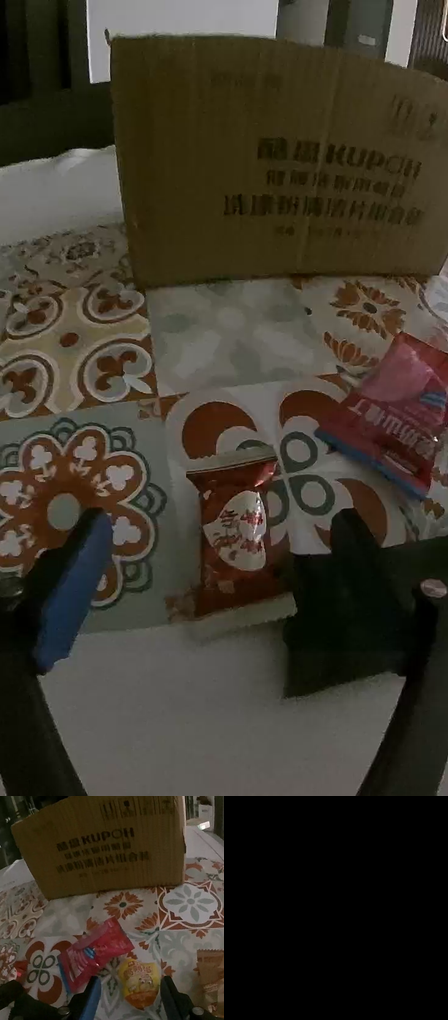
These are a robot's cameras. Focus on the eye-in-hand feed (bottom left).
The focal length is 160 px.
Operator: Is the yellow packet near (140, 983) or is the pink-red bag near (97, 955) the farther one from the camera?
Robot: pink-red bag
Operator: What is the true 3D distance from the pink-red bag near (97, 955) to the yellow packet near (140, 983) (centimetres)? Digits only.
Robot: 5
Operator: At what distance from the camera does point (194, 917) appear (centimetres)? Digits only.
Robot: 17
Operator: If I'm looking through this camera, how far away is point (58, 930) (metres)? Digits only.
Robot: 0.21
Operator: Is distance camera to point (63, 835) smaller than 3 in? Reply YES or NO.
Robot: NO
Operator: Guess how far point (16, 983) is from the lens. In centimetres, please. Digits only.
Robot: 12
